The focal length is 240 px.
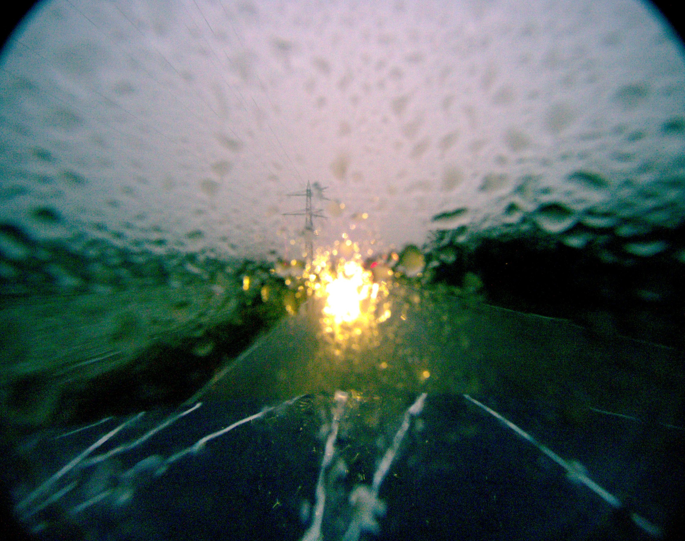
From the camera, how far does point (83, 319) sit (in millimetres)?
23380

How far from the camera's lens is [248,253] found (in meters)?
15.0

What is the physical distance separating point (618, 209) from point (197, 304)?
38821 mm

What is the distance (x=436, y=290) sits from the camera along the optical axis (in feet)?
57.9

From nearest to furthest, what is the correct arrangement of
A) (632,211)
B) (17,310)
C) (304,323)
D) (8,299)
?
(304,323) → (632,211) → (17,310) → (8,299)

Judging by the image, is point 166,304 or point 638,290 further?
point 166,304

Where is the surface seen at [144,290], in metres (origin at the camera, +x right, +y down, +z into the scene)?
(-47.87, 4.08, 57.92)

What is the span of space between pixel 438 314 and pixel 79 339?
2284 cm

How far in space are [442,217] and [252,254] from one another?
65.6 feet

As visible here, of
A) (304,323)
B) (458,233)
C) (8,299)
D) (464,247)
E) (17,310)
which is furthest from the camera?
(8,299)

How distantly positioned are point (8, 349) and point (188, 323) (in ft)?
30.5

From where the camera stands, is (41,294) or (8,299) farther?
(41,294)

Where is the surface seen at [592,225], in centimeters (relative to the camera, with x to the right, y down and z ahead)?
(1148, -218, 1112)

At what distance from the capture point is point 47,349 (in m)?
14.4

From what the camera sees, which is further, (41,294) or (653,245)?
(41,294)

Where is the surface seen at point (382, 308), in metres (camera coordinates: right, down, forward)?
(1.64, 1.49, 10.26)

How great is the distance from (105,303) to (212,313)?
22.6 meters

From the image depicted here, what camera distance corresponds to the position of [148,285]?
72.3 meters

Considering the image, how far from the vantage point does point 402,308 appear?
10.2 meters

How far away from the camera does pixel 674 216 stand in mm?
8994

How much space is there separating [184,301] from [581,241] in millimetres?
43215

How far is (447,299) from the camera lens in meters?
12.7

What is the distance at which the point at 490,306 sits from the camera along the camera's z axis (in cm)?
1038
